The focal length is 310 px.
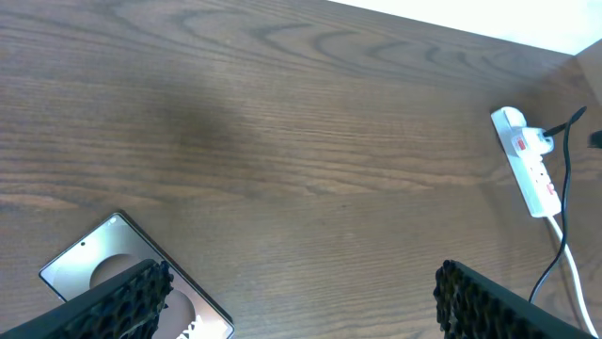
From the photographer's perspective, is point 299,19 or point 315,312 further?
point 299,19

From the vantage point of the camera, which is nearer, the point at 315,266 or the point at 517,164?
the point at 315,266

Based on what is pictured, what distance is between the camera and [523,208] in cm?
52.5

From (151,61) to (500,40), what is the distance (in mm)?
752

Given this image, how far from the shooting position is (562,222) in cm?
55.1

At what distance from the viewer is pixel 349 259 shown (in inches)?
14.68

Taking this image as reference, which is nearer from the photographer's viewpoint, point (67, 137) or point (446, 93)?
point (67, 137)

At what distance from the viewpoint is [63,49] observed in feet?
1.110

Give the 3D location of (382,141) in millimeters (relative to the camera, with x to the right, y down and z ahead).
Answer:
(118, -42, 462)

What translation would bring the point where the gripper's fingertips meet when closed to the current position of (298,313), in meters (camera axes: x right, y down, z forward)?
(-0.005, 0.121, 0.234)

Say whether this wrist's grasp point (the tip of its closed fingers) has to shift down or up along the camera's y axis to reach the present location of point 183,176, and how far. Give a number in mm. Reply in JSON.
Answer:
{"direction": "up", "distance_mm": 26}

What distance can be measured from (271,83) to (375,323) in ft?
1.096

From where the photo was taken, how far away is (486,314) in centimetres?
7.7

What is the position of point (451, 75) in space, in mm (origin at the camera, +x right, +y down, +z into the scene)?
(285, -181, 588)

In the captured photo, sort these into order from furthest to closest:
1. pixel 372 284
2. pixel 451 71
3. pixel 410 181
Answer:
pixel 451 71 > pixel 410 181 > pixel 372 284

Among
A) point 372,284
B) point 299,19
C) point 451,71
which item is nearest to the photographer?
point 372,284

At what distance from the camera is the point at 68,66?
1.094ft

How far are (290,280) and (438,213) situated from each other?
250 mm

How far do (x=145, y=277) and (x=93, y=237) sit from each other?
23.7 centimetres

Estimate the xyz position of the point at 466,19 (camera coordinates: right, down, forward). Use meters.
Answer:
(0.343, -0.318, 0.641)

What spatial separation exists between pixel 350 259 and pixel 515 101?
0.540m

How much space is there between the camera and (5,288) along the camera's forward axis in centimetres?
25.2

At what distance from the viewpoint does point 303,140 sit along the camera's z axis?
0.411 metres

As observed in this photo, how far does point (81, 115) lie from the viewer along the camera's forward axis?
321 mm

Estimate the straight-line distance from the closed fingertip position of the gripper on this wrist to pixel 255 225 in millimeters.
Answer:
258

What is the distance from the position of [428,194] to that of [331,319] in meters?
0.235

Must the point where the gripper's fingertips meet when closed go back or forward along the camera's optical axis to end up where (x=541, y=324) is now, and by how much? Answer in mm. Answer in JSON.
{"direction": "back", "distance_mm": 35}
